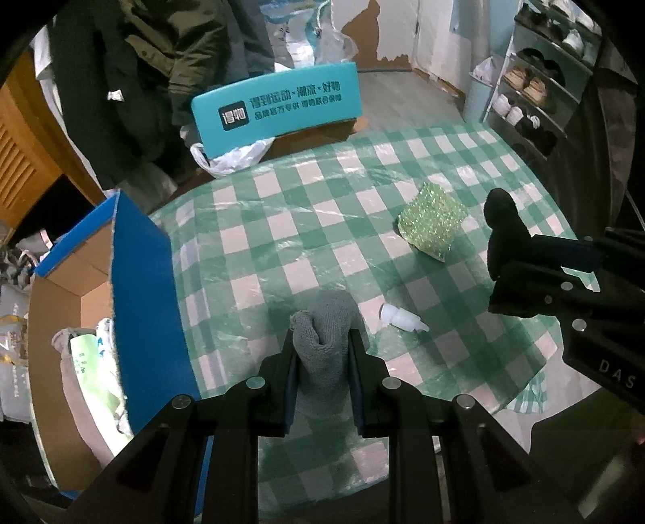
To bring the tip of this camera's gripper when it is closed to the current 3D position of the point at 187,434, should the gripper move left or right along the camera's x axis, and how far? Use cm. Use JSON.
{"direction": "left", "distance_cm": 3.8}

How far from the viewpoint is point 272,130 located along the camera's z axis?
1.405ft

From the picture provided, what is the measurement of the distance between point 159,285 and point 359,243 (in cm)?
22.9

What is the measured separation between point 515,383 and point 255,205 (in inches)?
14.67

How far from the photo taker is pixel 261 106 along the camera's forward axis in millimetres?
385

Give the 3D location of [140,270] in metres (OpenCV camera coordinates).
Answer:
(-0.172, -0.001, 0.190)

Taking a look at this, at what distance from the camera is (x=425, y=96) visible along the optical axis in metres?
1.10

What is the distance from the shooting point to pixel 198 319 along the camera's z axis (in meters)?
0.23

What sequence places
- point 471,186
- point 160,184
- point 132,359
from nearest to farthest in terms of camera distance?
point 132,359, point 471,186, point 160,184

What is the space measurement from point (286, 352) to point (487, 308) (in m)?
0.25

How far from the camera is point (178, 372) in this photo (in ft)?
0.61

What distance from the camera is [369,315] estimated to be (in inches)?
9.85

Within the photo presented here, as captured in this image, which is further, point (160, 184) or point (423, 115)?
point (423, 115)

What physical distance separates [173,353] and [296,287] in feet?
0.48

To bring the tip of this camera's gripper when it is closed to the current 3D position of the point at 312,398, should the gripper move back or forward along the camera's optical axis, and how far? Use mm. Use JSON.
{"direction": "back", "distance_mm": 28}

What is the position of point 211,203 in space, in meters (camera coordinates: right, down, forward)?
(-0.145, -0.090, 0.295)

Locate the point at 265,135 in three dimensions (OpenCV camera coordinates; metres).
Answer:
(-0.110, -0.271, 0.430)

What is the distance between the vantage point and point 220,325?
231mm

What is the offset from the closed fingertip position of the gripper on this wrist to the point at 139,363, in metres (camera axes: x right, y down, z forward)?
(-0.134, 0.033, 0.006)

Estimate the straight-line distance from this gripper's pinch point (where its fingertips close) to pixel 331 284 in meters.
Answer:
0.14

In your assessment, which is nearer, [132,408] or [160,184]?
[132,408]

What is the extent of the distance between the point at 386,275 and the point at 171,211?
0.983 feet

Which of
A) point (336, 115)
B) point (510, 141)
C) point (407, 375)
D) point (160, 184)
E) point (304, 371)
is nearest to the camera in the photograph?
point (304, 371)

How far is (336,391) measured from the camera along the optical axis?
0.10 meters

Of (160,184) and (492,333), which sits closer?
(492,333)

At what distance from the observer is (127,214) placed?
190 millimetres

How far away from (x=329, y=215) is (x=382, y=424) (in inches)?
10.40
